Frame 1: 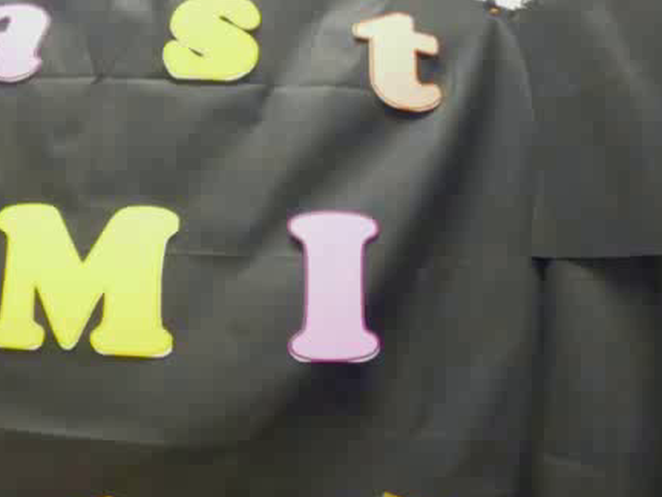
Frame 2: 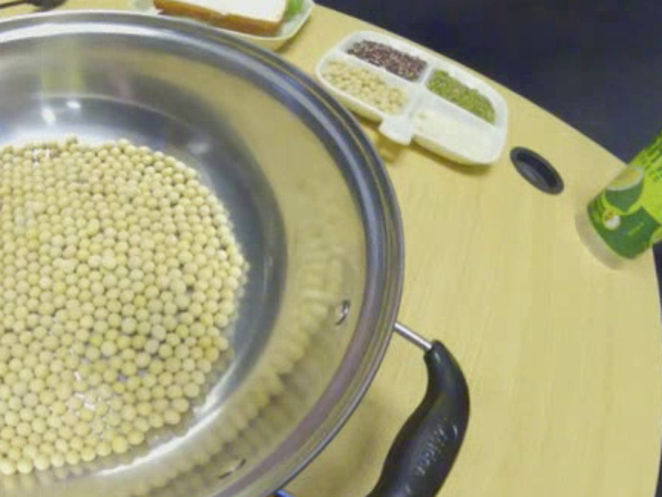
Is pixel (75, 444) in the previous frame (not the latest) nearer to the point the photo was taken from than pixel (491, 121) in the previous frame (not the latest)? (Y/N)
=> Y.
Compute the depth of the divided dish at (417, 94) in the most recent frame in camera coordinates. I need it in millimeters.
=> Close to 382 mm.
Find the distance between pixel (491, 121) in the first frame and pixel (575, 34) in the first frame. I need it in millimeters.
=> 325 mm
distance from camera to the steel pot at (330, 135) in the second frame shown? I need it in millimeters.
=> Roughly 195 mm from the viewpoint.
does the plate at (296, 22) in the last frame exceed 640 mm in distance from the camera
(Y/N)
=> N.
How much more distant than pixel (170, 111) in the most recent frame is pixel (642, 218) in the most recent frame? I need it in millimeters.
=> Around 90 mm, I think.
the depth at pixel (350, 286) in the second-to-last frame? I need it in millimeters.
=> It's roughly 878 mm from the lens.
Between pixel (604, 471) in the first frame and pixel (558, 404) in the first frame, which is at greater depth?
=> Pixel (558, 404) in the first frame, I'd say.
